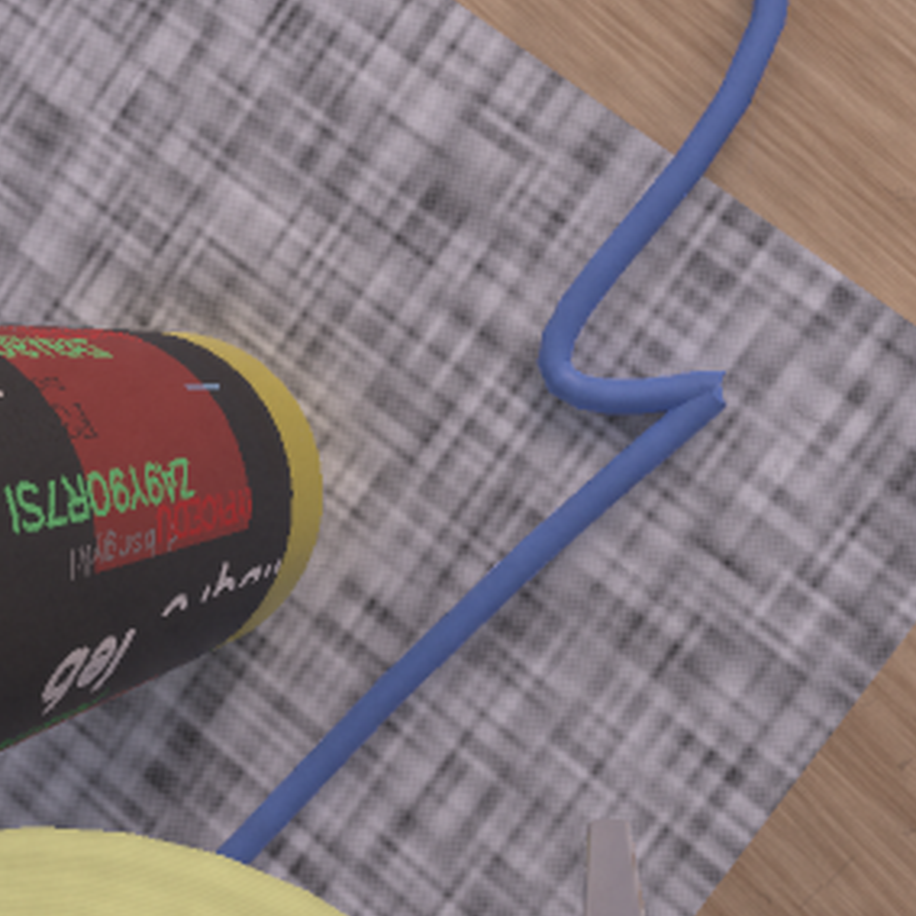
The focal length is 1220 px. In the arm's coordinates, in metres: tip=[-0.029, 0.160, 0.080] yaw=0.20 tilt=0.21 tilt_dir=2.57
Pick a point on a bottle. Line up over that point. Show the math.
Bottle: at (17, 537)
Where the gripper would land: (522, 650)
Gap right in the picture ≈ -0.043 m
Gap up in the picture ≈ 0.036 m
Picture right, in the arm's axes = (cos(yaw), sin(yaw)) = (cos(0.20), sin(0.20)) = (0.980, 0.199)
Picture up, in the arm's axes = (-sin(yaw), cos(yaw)) = (-0.199, 0.980)
Move = gap right · picture right + gap up · picture up = -0.043 · (0.980, 0.199) + 0.036 · (-0.199, 0.980) = (-0.049, 0.027) m
New position = tip + move = (-0.029, 0.160) + (-0.049, 0.027) = (-0.078, 0.187) m
Distance to move = √((-0.049)² + 0.027²) = 0.056 m
Lined up before the move (within 0.02 m)? 0.056 ≥ 0.02, so no
